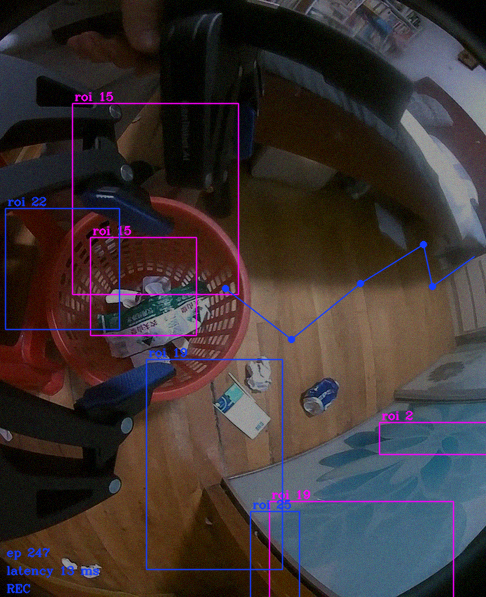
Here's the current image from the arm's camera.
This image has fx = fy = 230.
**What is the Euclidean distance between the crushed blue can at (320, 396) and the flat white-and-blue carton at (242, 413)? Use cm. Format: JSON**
{"estimate_cm": 21.4}

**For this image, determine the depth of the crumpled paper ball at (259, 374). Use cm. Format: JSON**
{"estimate_cm": 52.2}

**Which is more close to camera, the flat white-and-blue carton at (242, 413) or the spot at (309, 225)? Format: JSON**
{"estimate": "flat white-and-blue carton at (242, 413)"}

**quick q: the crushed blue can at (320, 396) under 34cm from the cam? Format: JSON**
{"estimate": false}

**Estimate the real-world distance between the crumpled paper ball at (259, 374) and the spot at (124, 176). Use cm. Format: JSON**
{"estimate_cm": 51.8}

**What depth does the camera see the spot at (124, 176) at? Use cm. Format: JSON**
{"estimate_cm": 6.9}

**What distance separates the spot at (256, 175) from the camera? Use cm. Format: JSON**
{"estimate_cm": 69.8}

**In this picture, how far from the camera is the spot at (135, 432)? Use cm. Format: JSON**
{"estimate_cm": 42.5}

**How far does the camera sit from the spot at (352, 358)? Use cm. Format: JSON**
{"estimate_cm": 65.8}

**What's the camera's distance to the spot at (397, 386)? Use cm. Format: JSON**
{"estimate_cm": 71.5}

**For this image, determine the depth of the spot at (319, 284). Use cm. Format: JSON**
{"estimate_cm": 67.7}

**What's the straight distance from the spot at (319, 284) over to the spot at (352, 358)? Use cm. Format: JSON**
{"estimate_cm": 27.3}

